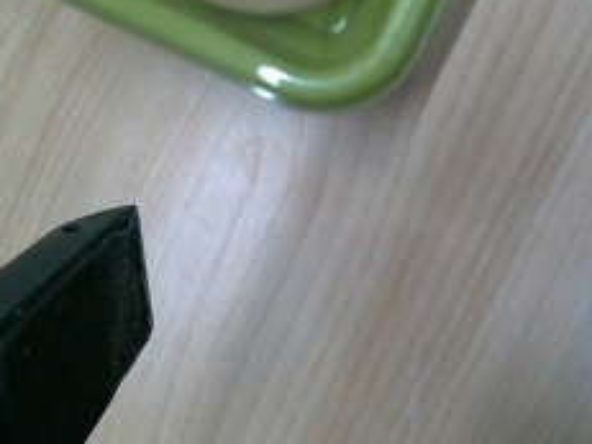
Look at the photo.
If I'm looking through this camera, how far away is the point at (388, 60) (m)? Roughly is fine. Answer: 0.11m.
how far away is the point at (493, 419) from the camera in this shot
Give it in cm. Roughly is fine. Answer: 16cm.
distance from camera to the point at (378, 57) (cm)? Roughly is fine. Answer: 11cm.
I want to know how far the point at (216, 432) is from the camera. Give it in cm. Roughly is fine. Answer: 17cm.
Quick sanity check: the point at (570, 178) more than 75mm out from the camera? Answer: Yes.
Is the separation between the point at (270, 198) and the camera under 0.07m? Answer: No.
